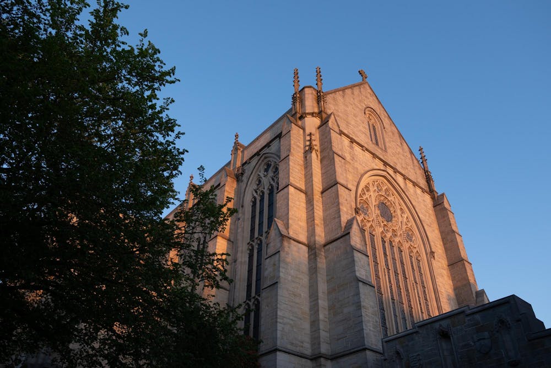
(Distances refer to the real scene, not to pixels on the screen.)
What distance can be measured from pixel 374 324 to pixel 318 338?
1992 millimetres

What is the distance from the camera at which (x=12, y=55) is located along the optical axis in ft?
25.3

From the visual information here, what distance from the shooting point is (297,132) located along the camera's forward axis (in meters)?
21.5

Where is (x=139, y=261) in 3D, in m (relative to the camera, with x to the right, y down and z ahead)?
(-2.98, 1.70, 9.51)

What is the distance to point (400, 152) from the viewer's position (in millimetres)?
27625

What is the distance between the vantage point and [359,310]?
48.5 feet

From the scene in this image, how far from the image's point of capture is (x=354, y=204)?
2009cm

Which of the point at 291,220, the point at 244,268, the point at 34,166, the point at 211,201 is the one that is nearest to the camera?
the point at 34,166

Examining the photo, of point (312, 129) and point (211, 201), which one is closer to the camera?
point (211, 201)

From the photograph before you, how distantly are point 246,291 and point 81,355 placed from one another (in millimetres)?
9963

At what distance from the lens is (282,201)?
18844 millimetres

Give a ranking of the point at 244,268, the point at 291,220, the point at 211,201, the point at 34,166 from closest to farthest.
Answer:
the point at 34,166 → the point at 211,201 → the point at 291,220 → the point at 244,268

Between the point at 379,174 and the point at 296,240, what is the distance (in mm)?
8845

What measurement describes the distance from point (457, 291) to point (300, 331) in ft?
38.8

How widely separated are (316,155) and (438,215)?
34.1ft

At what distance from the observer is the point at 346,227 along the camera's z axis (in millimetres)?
17203

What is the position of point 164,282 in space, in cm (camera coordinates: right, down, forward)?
(-258, 228, 1011)

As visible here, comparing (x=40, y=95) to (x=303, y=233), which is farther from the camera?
(x=303, y=233)

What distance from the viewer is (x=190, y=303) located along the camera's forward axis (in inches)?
426

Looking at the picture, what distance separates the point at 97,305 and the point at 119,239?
1.50 meters

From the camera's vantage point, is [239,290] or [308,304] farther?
[239,290]

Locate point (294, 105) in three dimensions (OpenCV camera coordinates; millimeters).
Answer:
(1029, -4265, 23547)

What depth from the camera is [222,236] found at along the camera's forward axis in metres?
22.4
